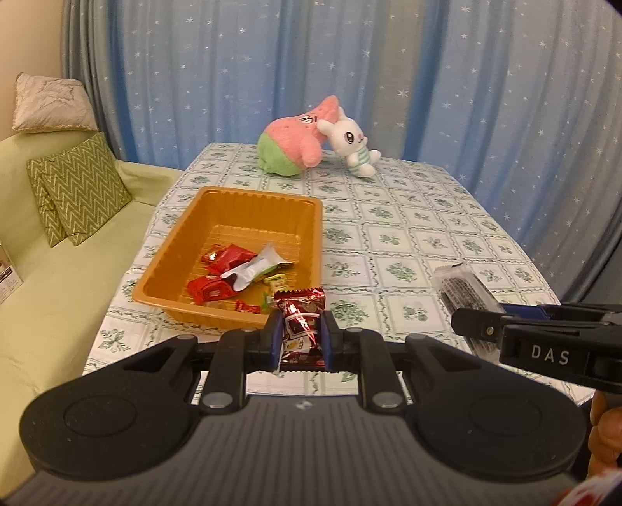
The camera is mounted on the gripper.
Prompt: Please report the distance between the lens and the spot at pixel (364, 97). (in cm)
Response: Looks like 89.1 centimeters.

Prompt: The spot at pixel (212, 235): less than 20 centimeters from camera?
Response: no

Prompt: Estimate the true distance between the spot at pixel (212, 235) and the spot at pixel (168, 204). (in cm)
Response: Somewhere around 14.7 centimeters.

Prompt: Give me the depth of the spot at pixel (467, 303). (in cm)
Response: The depth is 18.4 centimeters.

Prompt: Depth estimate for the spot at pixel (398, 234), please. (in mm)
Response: That's 547 millimeters.

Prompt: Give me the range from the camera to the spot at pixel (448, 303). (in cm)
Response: It's about 19.4 centimeters away.

